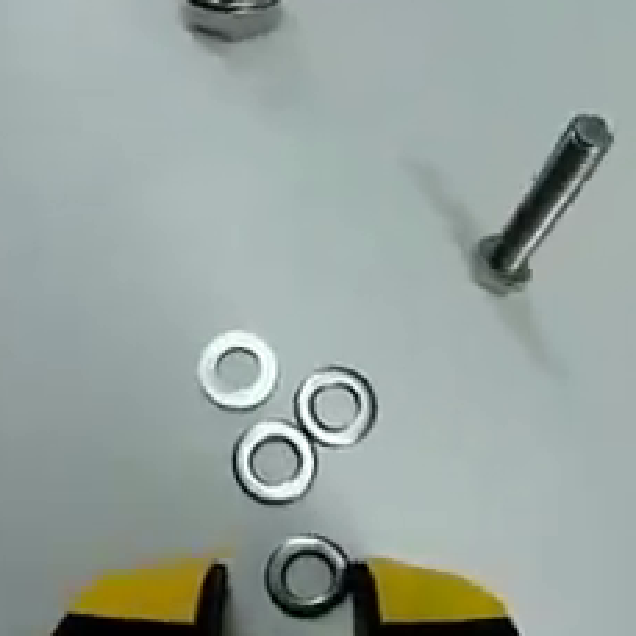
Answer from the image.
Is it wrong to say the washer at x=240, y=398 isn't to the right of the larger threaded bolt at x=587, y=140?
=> no
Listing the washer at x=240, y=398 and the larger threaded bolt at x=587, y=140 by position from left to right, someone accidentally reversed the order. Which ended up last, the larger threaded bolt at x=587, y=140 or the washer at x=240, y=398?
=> the washer
